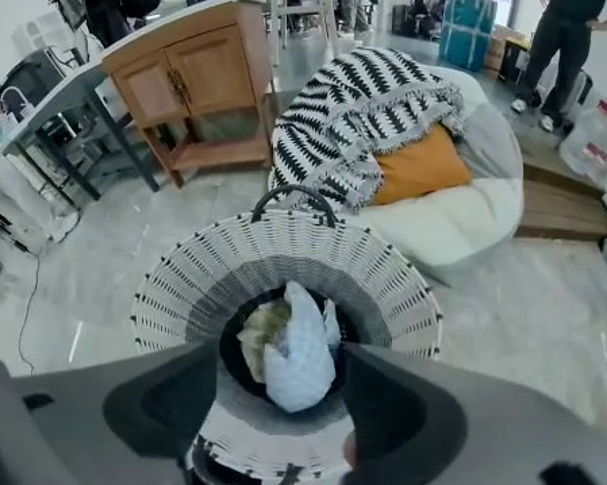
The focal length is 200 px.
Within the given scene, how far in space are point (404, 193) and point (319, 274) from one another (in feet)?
1.209

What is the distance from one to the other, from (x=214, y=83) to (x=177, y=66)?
0.495ft

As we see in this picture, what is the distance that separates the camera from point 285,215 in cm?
34.5

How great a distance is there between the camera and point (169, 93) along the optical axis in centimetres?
59.2

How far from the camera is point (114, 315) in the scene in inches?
26.53

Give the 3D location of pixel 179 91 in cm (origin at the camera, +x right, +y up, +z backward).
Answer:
(-45.7, 58.6, -59.0)

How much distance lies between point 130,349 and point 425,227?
1158 mm

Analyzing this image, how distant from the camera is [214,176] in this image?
3.482 ft

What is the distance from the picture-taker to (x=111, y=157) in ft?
3.571

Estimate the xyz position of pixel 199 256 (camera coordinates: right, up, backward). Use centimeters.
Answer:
(-19.6, -2.6, -35.6)

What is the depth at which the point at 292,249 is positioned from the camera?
41.8 centimetres

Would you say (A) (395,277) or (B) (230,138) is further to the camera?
(B) (230,138)

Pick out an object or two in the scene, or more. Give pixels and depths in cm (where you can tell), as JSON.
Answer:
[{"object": "black-and-white striped blanket", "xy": [364, 118], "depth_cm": 57.3}, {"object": "white wicker basket", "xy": [384, 293], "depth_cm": 36.2}, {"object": "wooden cabinet", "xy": [188, 77], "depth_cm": 55.6}, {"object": "pale blue checked cloth", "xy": [302, 350]}]

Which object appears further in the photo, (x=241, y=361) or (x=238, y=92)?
(x=238, y=92)

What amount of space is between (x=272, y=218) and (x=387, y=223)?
0.372 m

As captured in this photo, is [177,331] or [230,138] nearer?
[177,331]

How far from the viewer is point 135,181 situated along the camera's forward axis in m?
1.145

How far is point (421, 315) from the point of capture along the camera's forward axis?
285 mm
